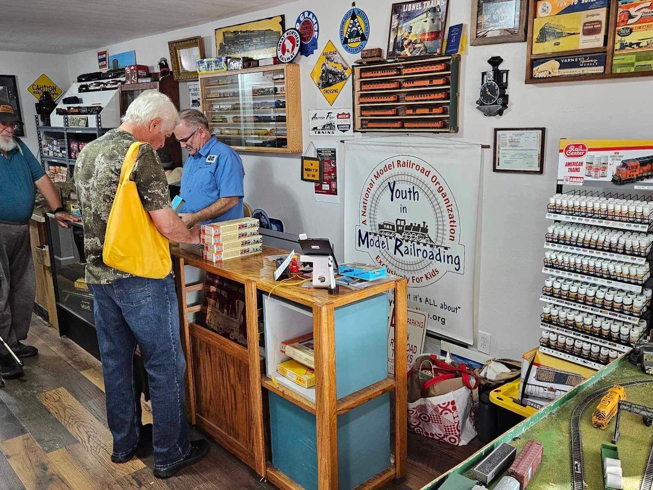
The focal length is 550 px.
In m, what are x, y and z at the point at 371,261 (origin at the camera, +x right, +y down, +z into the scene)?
(0.33, 0.12, 3.99)

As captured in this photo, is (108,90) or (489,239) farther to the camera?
(108,90)

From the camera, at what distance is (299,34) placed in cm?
423

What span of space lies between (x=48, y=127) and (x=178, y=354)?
19.0ft

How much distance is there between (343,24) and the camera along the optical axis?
3895 millimetres

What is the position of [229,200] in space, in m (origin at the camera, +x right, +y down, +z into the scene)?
(-0.61, -0.28, 3.54)

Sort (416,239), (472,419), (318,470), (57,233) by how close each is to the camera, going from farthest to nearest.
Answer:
(57,233), (416,239), (472,419), (318,470)

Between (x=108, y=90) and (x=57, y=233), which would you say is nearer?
(x=57, y=233)

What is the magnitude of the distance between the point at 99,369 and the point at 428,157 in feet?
8.94

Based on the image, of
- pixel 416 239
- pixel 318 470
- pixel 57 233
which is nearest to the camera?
pixel 318 470

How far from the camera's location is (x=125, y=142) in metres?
2.48

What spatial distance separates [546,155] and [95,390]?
3.15 m

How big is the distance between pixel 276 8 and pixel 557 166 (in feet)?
8.67

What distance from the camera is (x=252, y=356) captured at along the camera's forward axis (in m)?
2.60

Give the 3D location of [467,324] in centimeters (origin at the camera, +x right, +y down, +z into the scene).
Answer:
(89, 50, 345)

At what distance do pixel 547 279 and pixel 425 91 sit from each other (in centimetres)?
138

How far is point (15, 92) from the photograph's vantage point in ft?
24.6

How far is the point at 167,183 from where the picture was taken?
250 centimetres

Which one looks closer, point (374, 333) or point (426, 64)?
point (374, 333)

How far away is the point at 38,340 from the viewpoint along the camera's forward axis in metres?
4.62

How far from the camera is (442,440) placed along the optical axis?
304cm

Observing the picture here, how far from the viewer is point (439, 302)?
3597mm

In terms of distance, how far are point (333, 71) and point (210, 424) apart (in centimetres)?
254
